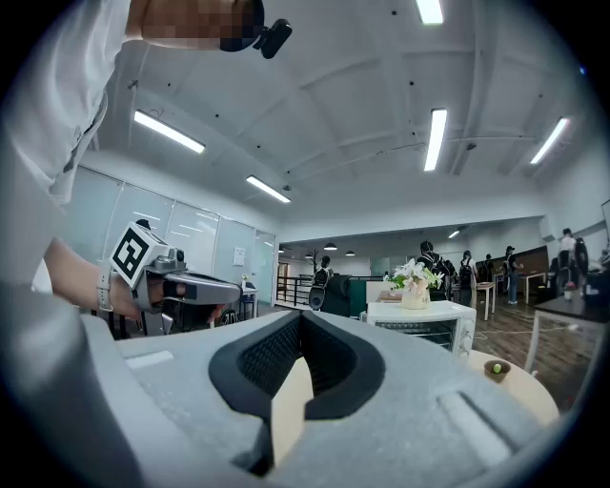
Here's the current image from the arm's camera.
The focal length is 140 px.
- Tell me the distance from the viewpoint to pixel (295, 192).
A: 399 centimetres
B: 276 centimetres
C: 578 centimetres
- A: 399 centimetres
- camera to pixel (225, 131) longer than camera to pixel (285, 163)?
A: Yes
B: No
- B: No
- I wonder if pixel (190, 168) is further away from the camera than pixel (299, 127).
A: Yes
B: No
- A: Yes
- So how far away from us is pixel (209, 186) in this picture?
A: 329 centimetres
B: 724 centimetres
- A: 329 centimetres
